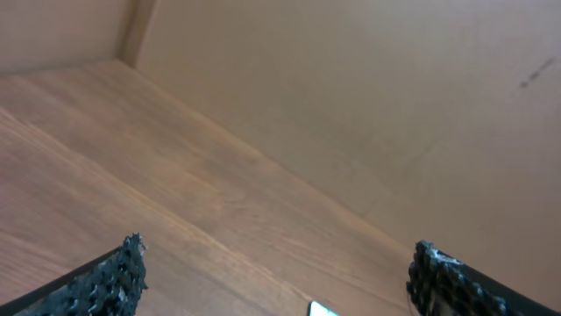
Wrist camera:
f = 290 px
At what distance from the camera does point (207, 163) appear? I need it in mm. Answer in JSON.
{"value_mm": 680}
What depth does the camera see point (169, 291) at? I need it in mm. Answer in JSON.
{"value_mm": 410}
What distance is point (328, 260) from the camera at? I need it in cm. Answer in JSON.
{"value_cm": 64.7}
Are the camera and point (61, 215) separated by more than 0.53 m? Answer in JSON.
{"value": false}
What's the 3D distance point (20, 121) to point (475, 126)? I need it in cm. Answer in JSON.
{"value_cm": 97.5}
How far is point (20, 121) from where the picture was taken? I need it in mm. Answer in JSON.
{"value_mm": 492}
